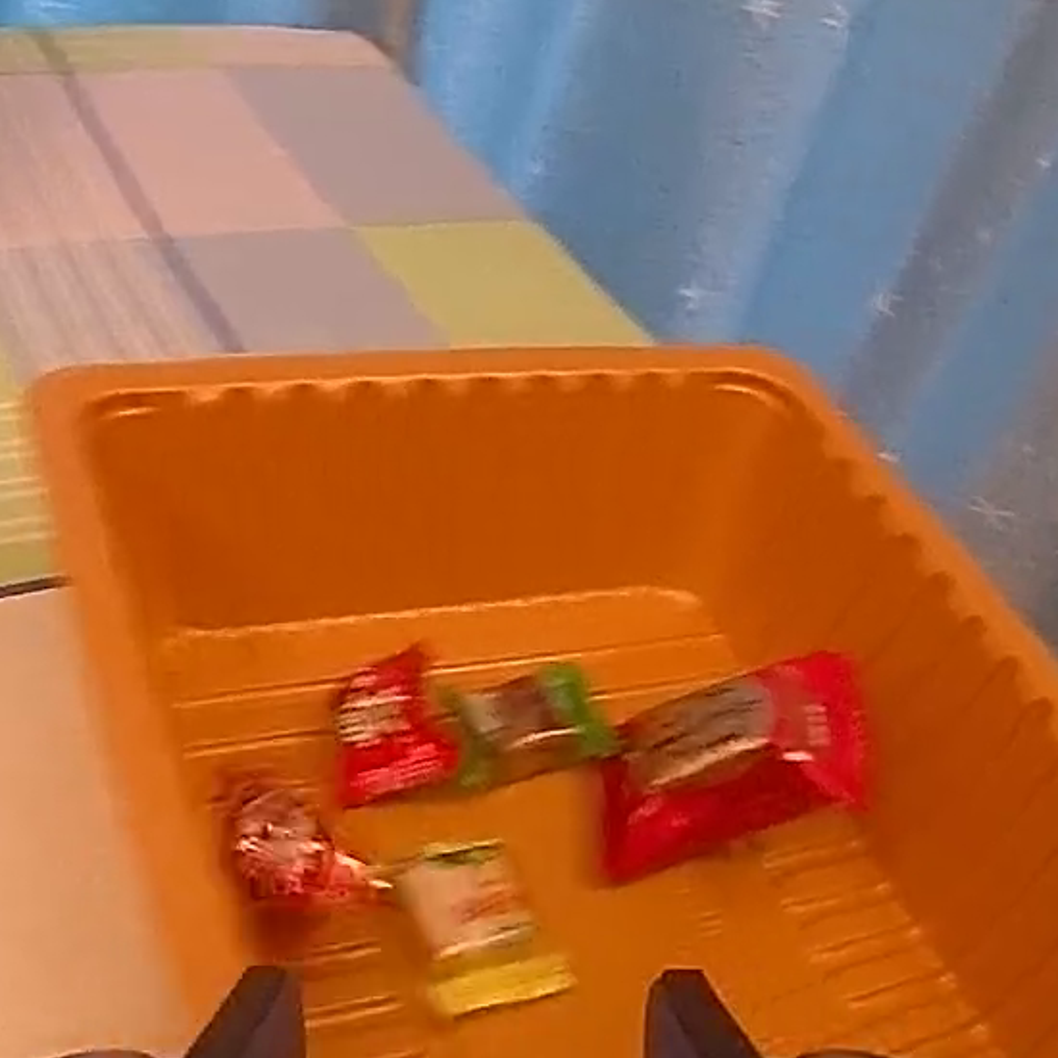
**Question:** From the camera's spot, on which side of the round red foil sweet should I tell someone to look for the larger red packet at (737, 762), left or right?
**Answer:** Right.

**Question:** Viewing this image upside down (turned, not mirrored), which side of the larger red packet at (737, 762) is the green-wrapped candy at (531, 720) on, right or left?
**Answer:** Right.

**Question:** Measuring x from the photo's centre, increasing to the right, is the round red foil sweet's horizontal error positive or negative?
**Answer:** Negative.

